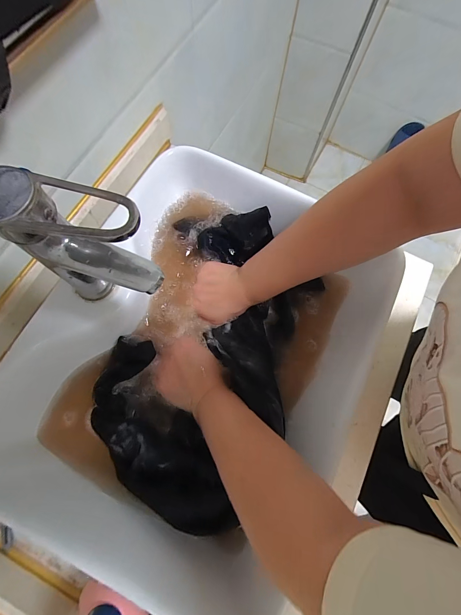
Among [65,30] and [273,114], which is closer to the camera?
[65,30]

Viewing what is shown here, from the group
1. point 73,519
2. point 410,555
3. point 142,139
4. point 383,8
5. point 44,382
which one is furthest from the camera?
point 383,8

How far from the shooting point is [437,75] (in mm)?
1158

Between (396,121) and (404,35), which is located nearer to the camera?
(404,35)

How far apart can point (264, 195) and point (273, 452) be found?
0.332 metres

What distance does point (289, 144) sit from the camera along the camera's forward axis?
1377 millimetres

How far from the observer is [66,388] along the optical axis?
36.3 cm

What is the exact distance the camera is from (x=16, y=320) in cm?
41.4

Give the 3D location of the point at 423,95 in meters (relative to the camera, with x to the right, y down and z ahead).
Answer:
(0.832, -0.915, 1.239)

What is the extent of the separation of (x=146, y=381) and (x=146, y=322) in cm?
7.7

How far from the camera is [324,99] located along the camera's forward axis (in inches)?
46.20

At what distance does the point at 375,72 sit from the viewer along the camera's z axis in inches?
46.75

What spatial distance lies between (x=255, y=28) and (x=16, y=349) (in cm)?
106.4

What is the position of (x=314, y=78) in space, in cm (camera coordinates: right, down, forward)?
(31.9, -86.7, 108.8)

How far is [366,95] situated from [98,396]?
5.280 feet

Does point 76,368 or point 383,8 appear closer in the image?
point 76,368

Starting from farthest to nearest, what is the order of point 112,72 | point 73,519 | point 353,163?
1. point 353,163
2. point 112,72
3. point 73,519

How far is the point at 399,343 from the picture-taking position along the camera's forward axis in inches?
19.16

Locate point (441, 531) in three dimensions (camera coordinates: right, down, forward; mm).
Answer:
(225, 239, 307)

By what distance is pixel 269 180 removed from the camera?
39.9 cm

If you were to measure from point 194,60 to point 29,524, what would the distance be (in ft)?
3.807

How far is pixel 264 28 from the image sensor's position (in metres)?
0.856

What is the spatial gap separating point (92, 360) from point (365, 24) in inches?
52.51
